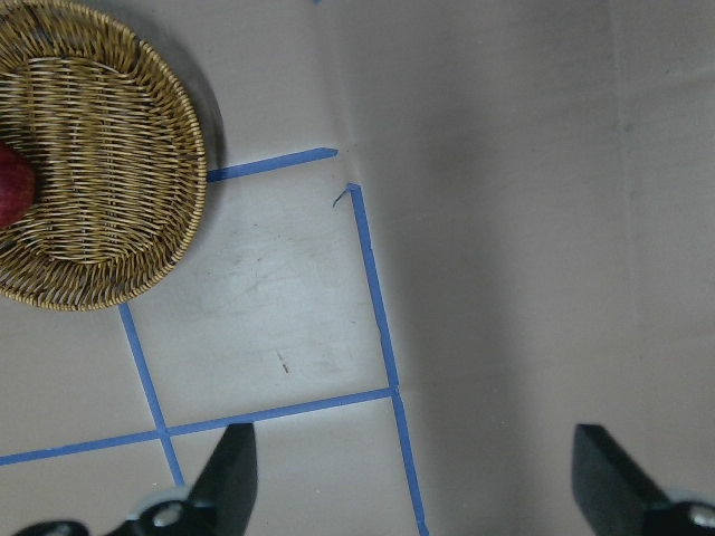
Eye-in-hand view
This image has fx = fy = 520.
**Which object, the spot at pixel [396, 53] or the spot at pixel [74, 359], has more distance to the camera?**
The spot at pixel [74, 359].

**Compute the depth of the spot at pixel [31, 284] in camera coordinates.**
Around 0.453 metres.

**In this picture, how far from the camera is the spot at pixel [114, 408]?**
Around 0.518 metres.

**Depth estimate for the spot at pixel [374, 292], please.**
Around 0.489 metres.

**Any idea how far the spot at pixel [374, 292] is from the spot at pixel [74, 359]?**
Around 0.298 metres.

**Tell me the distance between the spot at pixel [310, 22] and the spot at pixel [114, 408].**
Around 0.408 metres.

